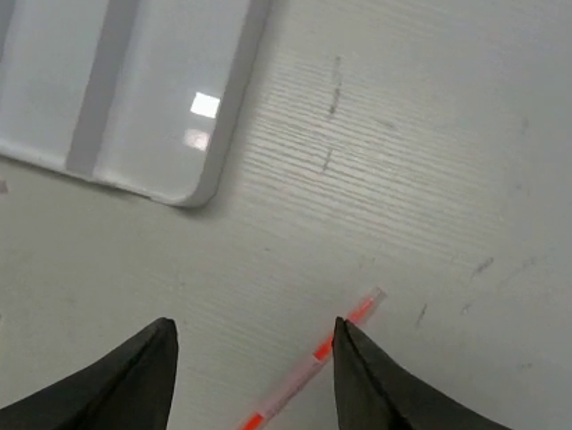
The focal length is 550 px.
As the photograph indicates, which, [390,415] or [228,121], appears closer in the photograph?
[390,415]

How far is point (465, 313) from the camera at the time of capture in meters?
0.30

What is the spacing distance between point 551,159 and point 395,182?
0.09m

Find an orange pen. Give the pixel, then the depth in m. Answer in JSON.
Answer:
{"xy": [298, 381], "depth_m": 0.317}

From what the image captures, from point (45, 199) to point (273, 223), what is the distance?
0.15 meters

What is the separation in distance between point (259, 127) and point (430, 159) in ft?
0.33

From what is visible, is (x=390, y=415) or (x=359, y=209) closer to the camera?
(x=390, y=415)

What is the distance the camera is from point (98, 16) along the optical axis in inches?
13.52

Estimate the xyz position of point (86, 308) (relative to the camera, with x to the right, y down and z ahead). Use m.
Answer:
(-0.127, 0.059, 0.340)

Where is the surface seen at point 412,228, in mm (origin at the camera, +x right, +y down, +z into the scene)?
(72, 8, 313)

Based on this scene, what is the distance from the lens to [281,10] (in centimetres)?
33.0

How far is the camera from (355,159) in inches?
12.58

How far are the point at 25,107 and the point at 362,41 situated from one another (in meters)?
0.21

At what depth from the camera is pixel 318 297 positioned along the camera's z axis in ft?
1.04

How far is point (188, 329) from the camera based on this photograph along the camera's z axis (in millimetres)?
329

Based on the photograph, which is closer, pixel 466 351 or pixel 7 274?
pixel 466 351

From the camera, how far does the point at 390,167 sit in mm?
316

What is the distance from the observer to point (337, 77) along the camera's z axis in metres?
0.32
